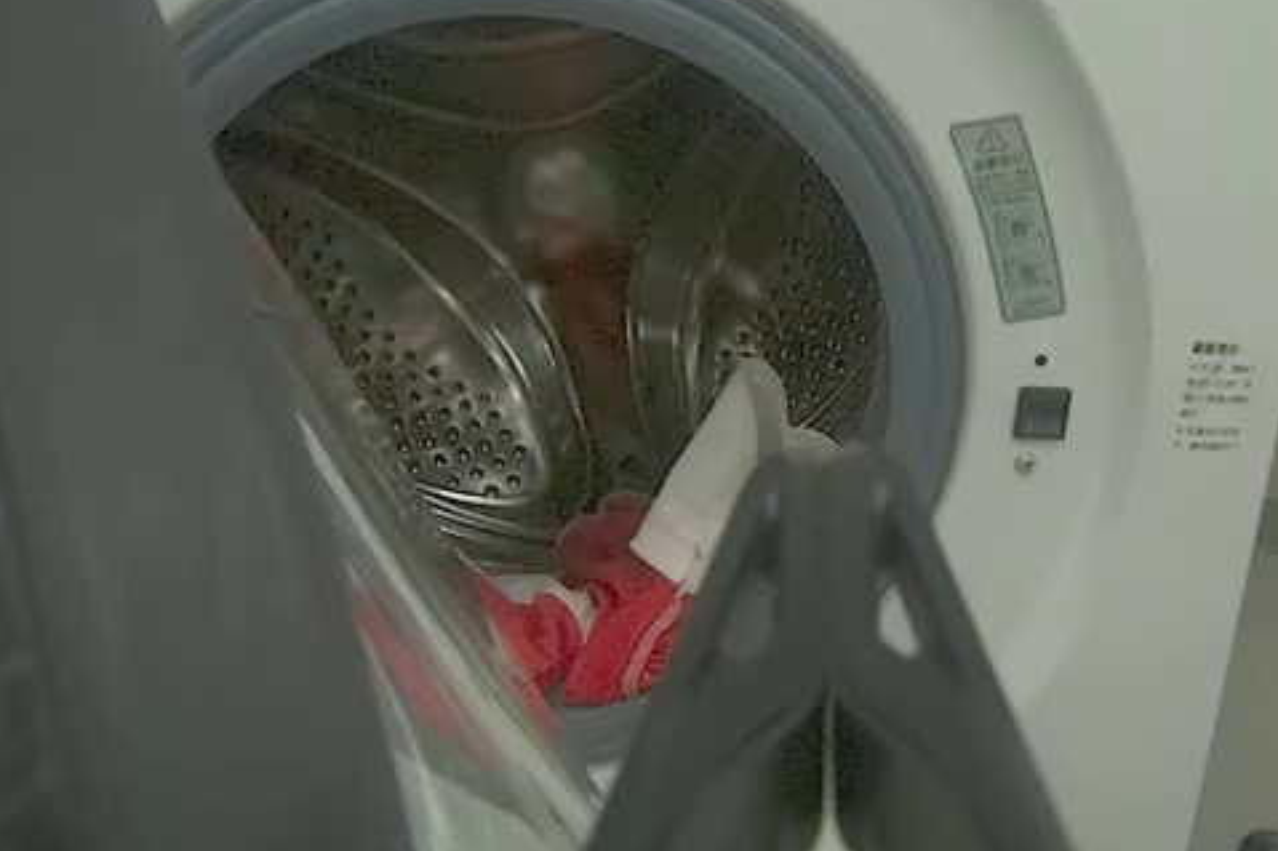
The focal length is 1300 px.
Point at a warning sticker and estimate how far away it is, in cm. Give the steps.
Location: (993, 145)
Opposite edges: (984, 118), (1039, 316)
Span in pixels = √((1039 − 984)² + (316 − 118)²) = 205 px
Actual span ≈ 7.9 cm
Distance = focal length × actual span / span in pixels = 1300 × 7.9 / 205 = 50.1 cm
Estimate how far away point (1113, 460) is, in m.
0.521
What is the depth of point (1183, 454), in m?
0.509
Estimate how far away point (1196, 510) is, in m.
0.519
